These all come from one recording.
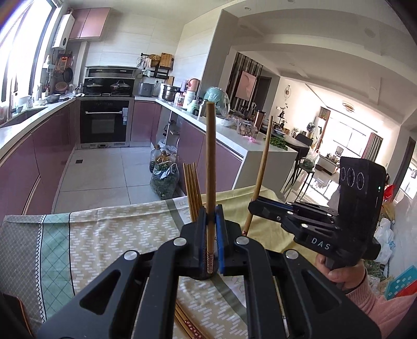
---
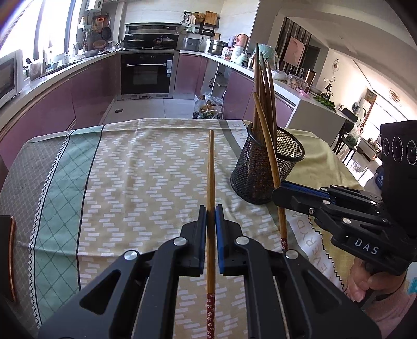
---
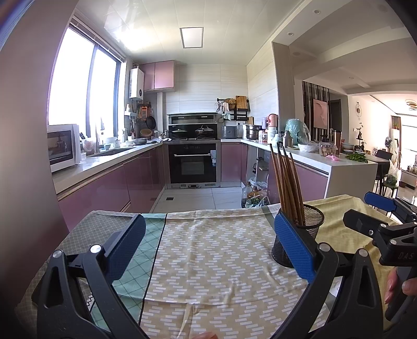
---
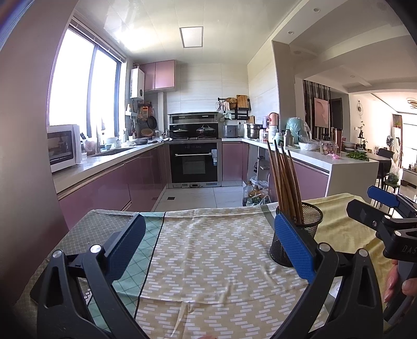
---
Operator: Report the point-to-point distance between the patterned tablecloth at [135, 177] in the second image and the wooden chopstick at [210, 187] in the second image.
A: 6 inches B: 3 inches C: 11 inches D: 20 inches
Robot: A
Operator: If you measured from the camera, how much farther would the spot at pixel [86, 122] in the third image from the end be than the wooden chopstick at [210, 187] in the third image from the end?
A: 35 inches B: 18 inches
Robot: A
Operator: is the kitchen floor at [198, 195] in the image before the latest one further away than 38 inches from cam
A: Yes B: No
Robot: A
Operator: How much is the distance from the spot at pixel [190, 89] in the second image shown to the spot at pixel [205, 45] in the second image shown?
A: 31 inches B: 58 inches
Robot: A
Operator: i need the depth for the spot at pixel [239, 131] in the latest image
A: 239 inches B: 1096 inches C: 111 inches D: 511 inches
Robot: C
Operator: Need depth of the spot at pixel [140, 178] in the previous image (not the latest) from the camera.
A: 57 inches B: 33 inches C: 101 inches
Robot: A
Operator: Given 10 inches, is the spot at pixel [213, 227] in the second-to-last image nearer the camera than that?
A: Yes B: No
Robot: B
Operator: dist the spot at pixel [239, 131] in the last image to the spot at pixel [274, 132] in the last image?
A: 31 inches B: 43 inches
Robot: B
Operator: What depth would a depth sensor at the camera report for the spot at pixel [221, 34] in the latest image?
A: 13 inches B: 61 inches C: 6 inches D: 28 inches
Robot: B
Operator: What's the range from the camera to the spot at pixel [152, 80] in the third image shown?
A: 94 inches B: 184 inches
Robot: A
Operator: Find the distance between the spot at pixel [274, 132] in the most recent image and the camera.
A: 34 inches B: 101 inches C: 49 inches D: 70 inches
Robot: D
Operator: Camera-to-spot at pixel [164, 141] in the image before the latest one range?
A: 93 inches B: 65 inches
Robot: A
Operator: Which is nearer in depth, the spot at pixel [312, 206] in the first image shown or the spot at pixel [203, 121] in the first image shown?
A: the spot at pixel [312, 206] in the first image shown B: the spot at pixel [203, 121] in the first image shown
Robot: A
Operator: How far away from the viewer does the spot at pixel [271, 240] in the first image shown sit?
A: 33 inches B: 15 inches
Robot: B
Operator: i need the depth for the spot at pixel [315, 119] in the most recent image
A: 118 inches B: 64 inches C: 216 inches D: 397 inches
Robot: A
